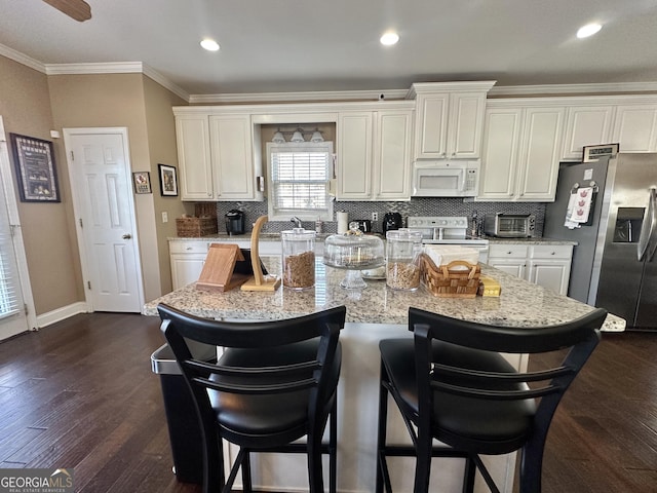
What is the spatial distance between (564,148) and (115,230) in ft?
17.5

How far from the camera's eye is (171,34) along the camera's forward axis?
2443 millimetres

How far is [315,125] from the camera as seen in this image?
153 inches

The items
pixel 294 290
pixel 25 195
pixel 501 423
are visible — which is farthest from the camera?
pixel 25 195

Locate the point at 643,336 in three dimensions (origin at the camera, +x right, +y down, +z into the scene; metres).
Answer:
(3.23, 0.92, 2.89)

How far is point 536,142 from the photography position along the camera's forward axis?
335 centimetres

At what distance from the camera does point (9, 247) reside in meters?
2.74

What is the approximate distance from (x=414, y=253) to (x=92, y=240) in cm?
374

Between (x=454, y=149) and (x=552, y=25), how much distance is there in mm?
1282

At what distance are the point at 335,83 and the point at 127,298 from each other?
11.8ft

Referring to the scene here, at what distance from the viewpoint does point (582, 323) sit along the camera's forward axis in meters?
0.60

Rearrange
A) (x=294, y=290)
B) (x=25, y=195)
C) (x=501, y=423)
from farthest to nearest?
1. (x=25, y=195)
2. (x=294, y=290)
3. (x=501, y=423)

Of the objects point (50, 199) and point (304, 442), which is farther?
point (50, 199)

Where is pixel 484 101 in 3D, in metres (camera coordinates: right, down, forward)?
(1.78, -1.66, 3.22)

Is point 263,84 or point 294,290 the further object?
point 263,84

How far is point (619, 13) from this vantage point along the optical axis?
7.09ft

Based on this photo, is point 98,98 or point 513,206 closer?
point 98,98

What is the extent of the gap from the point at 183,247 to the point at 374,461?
3146mm

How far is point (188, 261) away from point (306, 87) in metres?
2.66

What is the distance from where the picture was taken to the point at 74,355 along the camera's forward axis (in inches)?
96.3

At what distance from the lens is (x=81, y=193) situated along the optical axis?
3.21 metres

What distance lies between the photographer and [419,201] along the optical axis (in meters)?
3.81

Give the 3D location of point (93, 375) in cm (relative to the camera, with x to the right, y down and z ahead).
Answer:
(-181, 99, 218)
